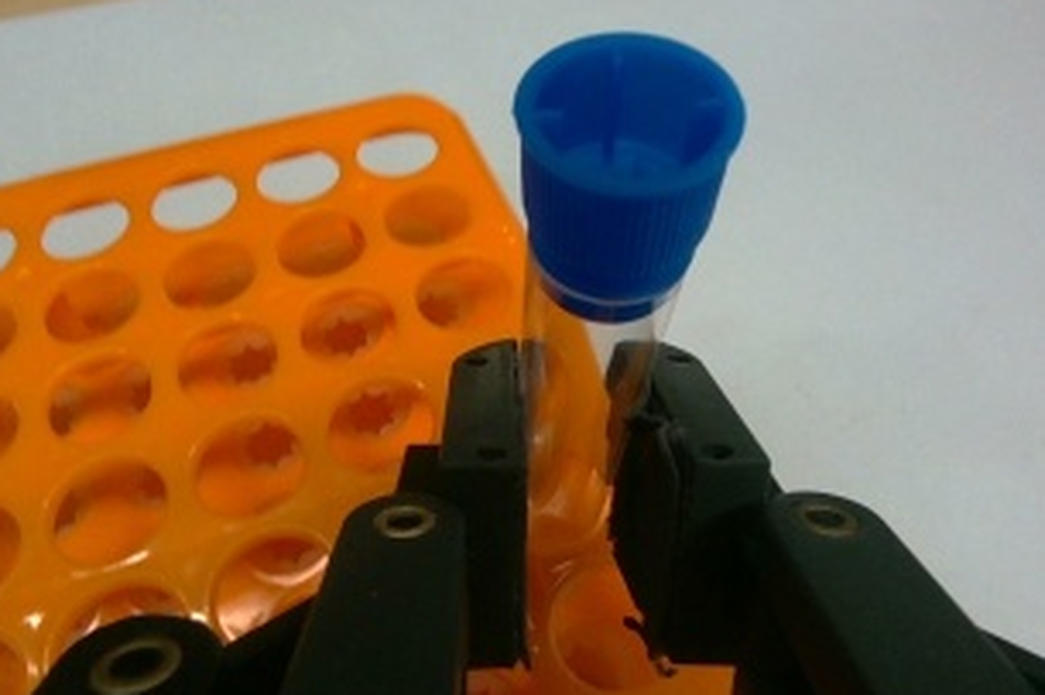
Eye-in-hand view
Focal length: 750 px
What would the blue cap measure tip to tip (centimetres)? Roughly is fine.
I'd say 2 cm.

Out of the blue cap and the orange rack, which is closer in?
the blue cap

